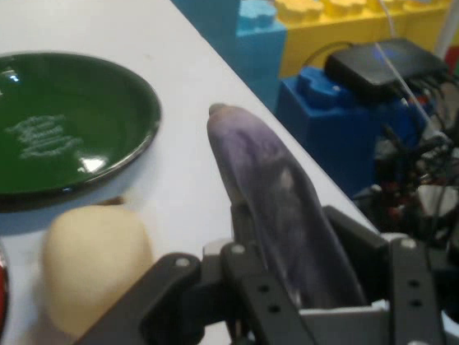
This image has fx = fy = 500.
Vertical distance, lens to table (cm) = 28
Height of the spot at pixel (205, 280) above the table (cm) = 17
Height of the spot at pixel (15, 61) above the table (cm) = 3
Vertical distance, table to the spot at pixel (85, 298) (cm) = 5
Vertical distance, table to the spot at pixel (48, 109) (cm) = 0
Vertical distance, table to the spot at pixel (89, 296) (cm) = 5
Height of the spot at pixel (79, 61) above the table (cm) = 3
